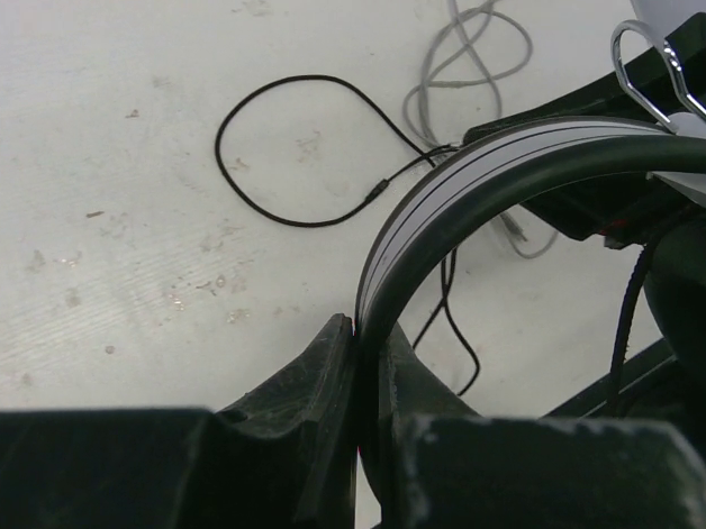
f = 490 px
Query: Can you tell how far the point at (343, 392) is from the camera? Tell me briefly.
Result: 9.1 cm.
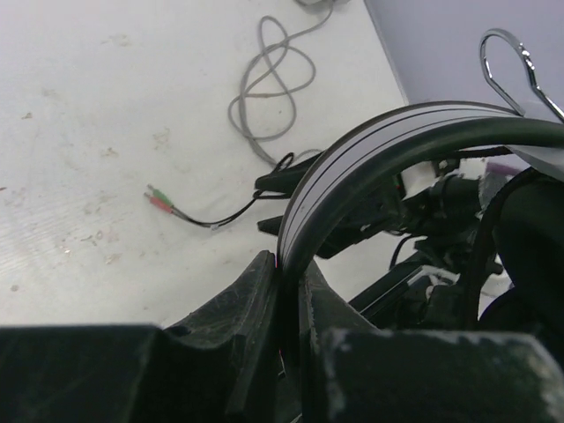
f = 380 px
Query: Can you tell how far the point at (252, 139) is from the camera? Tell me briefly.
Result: 60.1 cm.
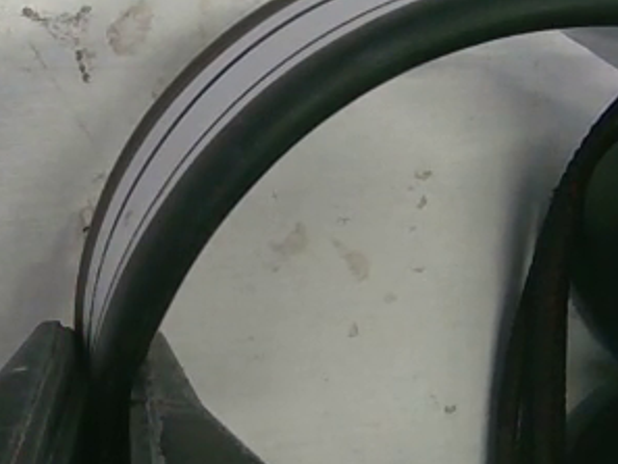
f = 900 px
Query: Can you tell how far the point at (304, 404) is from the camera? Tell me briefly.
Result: 20.0 cm.
